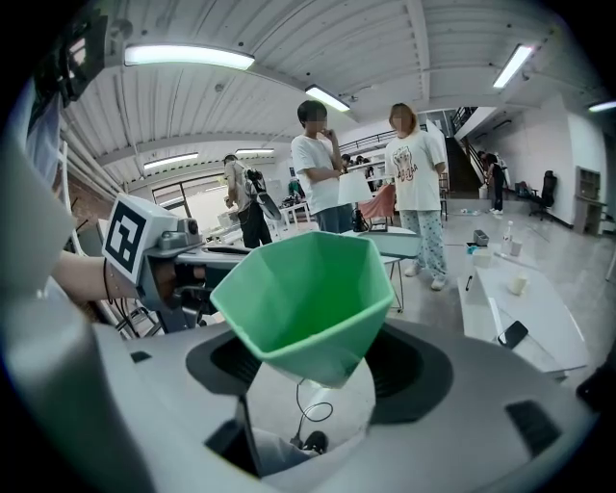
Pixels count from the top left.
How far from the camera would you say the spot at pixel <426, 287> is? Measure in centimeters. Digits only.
108.8
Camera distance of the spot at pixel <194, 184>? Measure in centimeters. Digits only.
359.5
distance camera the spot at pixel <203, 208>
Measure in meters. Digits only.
3.904
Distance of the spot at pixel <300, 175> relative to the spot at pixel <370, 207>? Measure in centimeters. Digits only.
190.4
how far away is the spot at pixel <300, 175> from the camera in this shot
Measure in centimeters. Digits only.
103.8
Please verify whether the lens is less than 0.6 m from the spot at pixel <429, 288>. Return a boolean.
False
